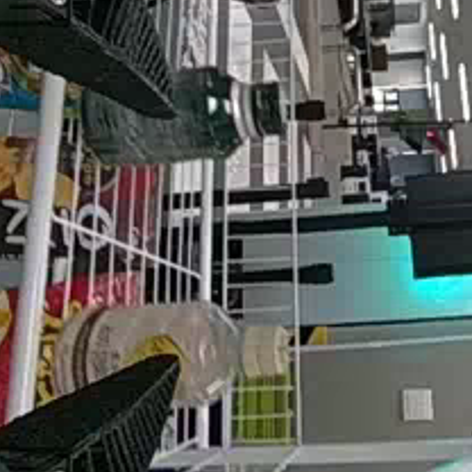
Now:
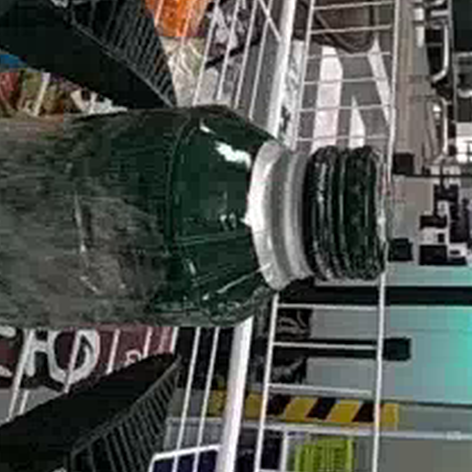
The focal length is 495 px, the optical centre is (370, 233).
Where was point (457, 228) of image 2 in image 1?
[377, 176]
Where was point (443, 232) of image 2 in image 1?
[364, 181]
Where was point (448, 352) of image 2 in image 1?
[368, 278]
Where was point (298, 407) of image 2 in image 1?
hidden
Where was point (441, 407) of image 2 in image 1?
[364, 324]
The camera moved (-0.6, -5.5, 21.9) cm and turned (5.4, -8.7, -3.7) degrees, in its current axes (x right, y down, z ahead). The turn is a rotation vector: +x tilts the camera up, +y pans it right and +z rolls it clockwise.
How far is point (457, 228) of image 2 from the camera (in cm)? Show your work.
Same point in image 1: (377, 176)
Lens distortion: small
Corrected for the turn = (377, 176) rotated by (-5.4, 8.7, 3.7) degrees = (455, 226)
Disparity in x = 455 - 457 = -2 px, too small to triangulate
Depth by eye ~ 842.0 cm
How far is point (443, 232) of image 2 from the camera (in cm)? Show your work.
Same point in image 1: (364, 181)
Lens distortion: small
Corrected for the turn = (364, 181) rotated by (-5.4, 8.7, 3.7) degrees = (441, 230)
Disparity in x = 441 - 443 = -2 px, too small to triangulate
Depth by eye ~ 838.7 cm
